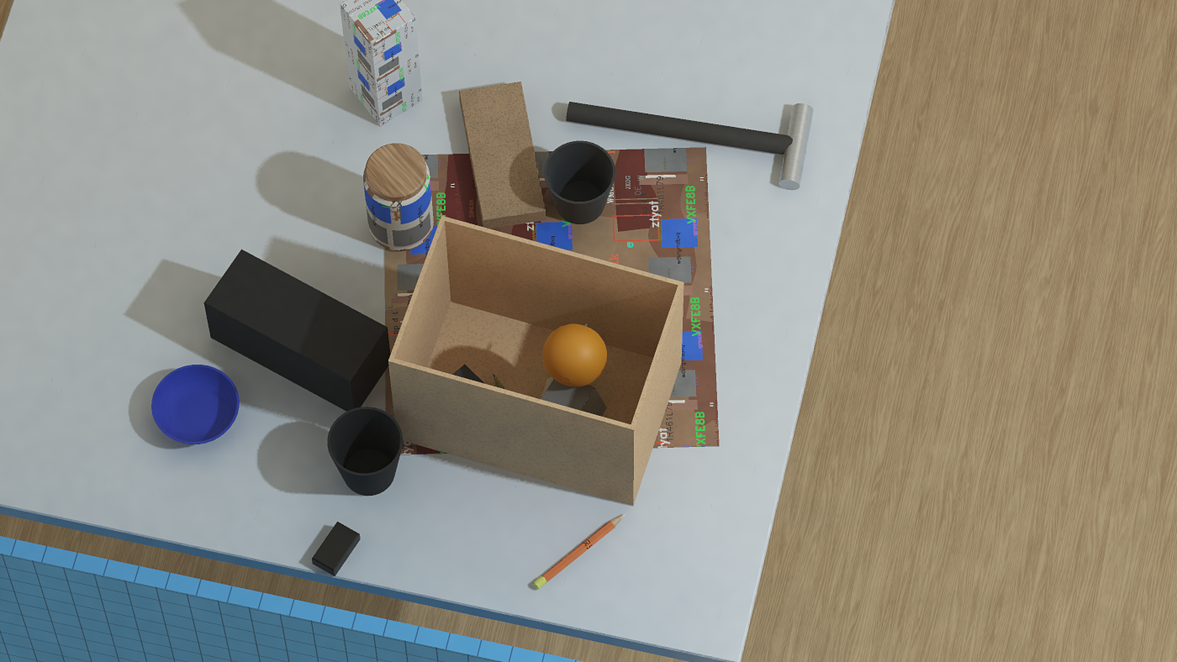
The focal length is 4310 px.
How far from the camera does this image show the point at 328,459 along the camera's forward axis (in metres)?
5.219

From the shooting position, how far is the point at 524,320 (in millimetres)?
5289

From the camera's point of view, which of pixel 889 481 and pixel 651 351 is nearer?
pixel 651 351

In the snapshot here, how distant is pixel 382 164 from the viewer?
5.230 meters

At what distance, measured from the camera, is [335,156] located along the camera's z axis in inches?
212.61

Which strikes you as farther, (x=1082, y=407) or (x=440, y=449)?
(x=1082, y=407)

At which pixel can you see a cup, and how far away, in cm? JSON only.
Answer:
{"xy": [579, 180], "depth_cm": 537.5}

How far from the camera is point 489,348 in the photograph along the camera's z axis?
5278 millimetres

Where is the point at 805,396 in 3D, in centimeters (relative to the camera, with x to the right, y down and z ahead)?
(31.1, 9.3, 616.7)

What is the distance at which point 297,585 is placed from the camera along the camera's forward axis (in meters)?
6.044

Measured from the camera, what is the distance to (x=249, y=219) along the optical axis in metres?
5.362

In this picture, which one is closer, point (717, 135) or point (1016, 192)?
point (717, 135)

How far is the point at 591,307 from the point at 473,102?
0.359 metres

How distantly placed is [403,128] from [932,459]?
1.099 m

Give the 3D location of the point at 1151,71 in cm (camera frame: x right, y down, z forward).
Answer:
(83.5, -38.5, 639.5)

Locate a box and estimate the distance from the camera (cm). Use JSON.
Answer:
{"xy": [382, 56], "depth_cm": 527.2}

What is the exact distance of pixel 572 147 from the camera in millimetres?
5320

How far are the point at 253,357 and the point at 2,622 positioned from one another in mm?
481

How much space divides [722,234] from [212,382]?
0.658 m
